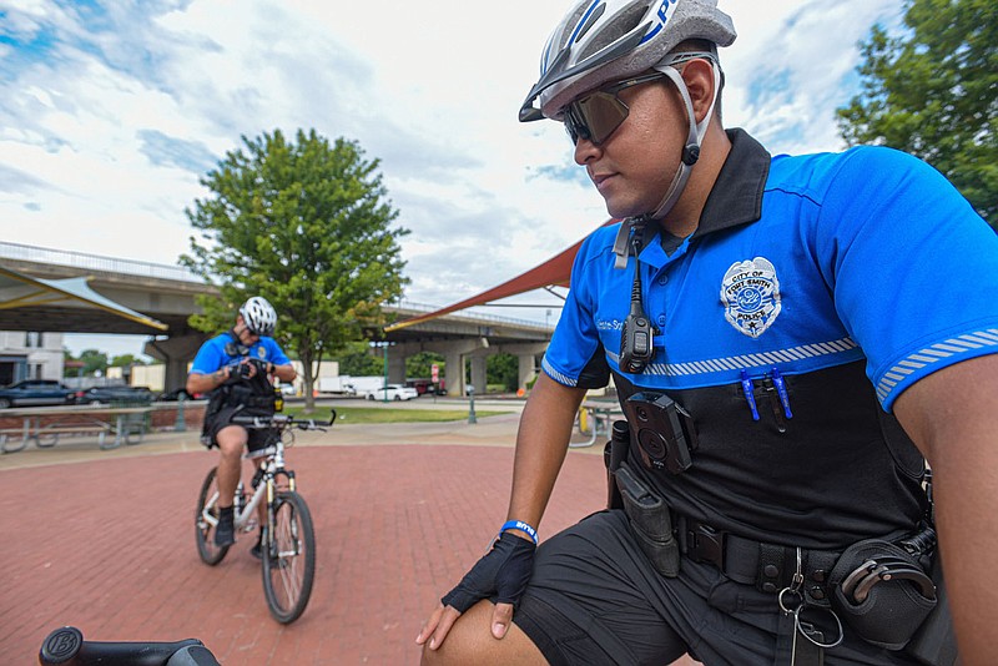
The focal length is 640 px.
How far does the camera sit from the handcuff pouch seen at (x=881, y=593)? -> 657 mm
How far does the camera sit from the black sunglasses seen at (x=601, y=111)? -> 775 mm
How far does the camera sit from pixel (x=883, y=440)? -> 673 mm
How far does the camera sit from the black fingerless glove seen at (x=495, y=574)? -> 764 mm
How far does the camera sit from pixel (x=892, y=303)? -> 571 mm
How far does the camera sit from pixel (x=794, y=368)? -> 673 mm
